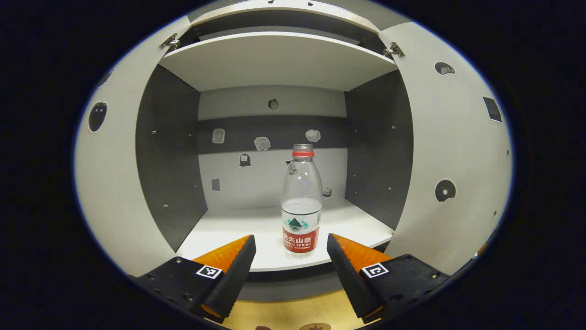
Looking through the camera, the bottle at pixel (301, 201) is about 19.1 cm away.
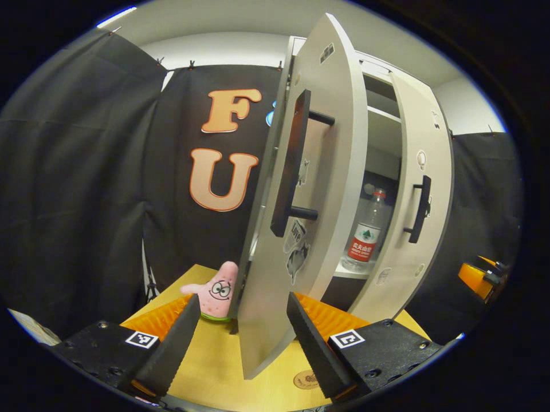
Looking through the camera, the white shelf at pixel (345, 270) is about 42.7 cm away.
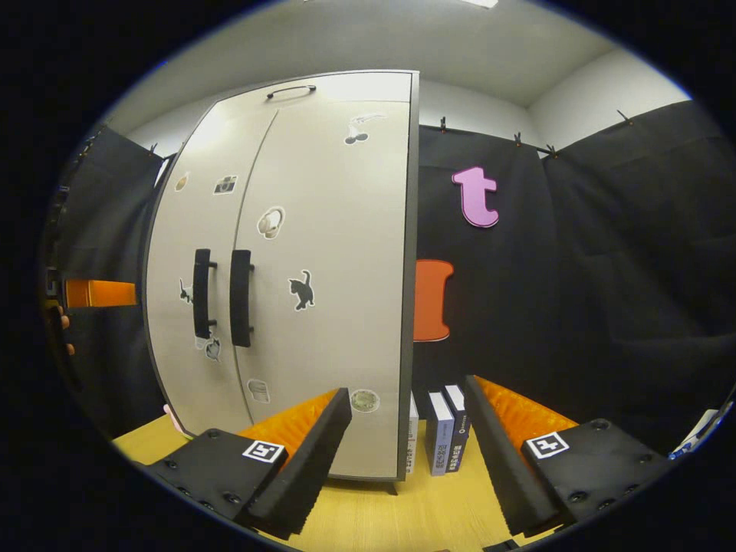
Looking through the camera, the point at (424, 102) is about 117.3 cm away.
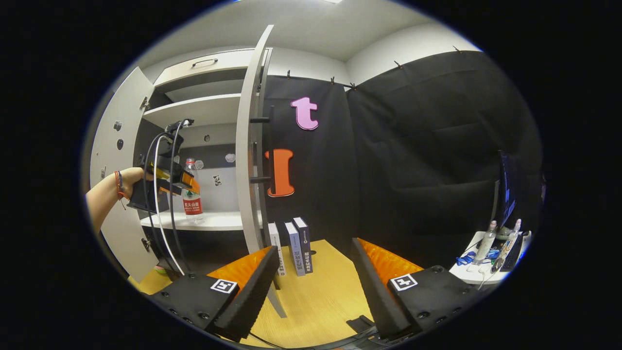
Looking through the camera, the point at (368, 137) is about 101.8 cm away.
